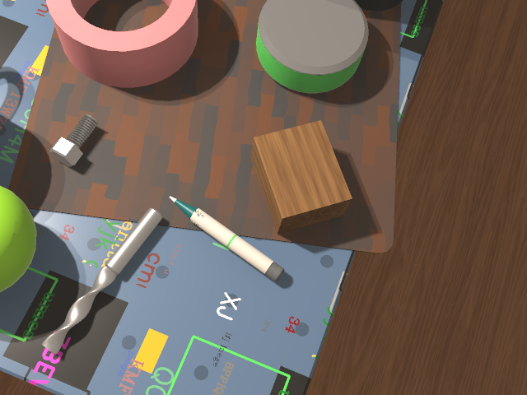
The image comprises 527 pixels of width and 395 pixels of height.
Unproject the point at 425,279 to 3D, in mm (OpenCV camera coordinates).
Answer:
(281, 142, 1086)

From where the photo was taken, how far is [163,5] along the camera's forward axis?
51.2cm

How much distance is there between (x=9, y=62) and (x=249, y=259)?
24.4 centimetres

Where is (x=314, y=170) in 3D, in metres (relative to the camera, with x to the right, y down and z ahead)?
(0.035, -0.018, 0.430)

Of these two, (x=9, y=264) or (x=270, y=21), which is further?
(x=270, y=21)

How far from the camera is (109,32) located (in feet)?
1.449

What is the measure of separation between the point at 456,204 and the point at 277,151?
31.08 inches

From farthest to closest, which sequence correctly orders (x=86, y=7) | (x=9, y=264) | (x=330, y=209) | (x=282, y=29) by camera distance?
(x=86, y=7) → (x=282, y=29) → (x=330, y=209) → (x=9, y=264)

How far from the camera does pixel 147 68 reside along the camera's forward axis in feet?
1.520

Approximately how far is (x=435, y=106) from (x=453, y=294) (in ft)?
1.217

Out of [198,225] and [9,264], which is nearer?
[9,264]

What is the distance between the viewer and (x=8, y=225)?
0.376 metres

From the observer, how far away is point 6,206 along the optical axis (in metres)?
0.380

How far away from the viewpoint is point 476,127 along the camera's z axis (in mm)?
1207

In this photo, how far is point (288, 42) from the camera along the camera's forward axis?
46.6 cm

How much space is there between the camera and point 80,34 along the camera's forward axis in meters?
0.439

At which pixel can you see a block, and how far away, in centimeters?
[300, 176], 42.8 centimeters
